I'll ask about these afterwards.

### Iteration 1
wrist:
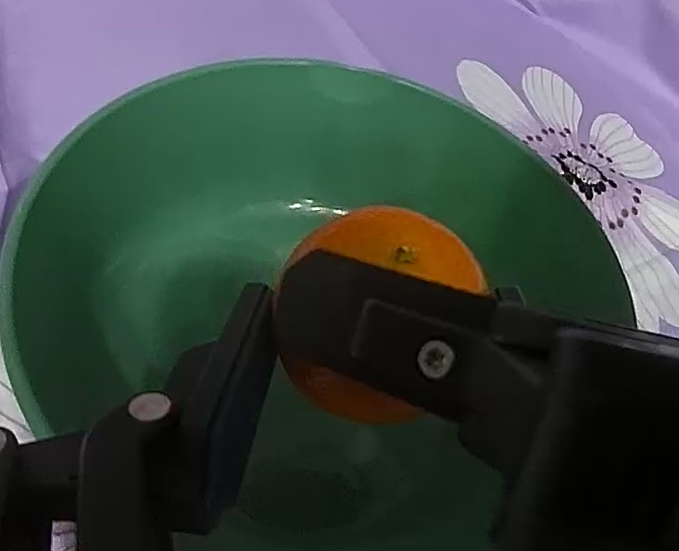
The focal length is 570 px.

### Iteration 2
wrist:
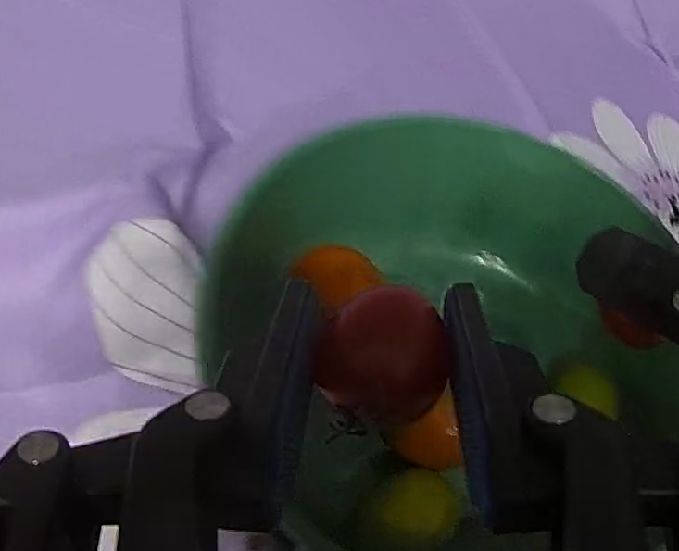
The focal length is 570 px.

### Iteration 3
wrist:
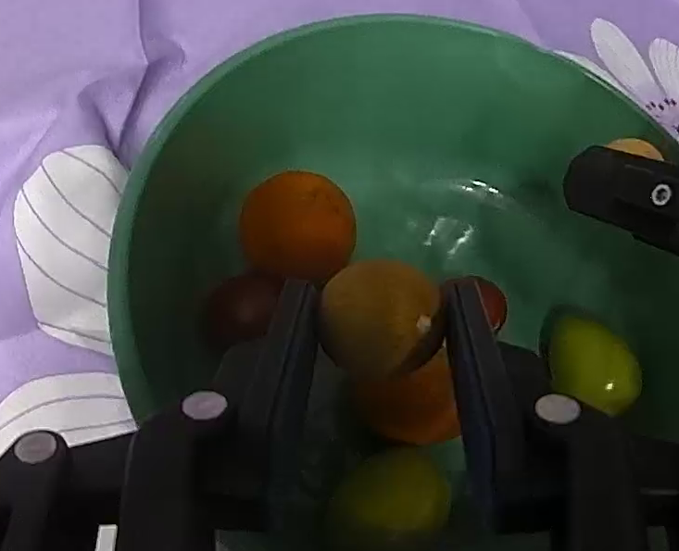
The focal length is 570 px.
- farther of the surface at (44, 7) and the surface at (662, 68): the surface at (662, 68)
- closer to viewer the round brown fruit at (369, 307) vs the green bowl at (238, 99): the round brown fruit
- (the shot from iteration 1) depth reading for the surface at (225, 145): 218 mm
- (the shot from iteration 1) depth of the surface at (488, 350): 68 mm
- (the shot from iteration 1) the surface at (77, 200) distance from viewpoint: 173 mm
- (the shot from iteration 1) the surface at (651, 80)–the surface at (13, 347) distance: 560 mm
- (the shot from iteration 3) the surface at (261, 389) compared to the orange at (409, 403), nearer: the surface at (261, 389)
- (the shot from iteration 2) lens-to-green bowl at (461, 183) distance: 261 mm
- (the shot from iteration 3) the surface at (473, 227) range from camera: 238 mm
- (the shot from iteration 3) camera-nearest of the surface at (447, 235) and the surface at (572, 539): the surface at (572, 539)
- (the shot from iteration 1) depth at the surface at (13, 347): 131 mm
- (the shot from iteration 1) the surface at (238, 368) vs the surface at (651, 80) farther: the surface at (651, 80)
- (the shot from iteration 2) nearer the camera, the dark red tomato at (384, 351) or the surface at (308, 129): the dark red tomato at (384, 351)
